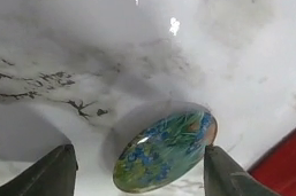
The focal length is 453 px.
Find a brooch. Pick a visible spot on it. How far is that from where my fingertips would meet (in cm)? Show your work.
Where the fingertips would meet: at (136, 154), depth: about 14.9 cm
Brooch: at (165, 151), depth: about 16.2 cm
Forward = object depth - fingertip depth = 16.2 - 14.9 = 1.3 cm
Right of the fingertips: about 1.0 cm
Down from the fingertips: about 0.1 cm
Distance = sqrt(forward^2 + right^2 + down^2) = sqrt(1.3^2 + 1.0^2 + 0.1^2) = 1.6 cm
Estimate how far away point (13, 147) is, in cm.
13.9
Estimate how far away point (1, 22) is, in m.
0.109
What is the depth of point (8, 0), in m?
0.106
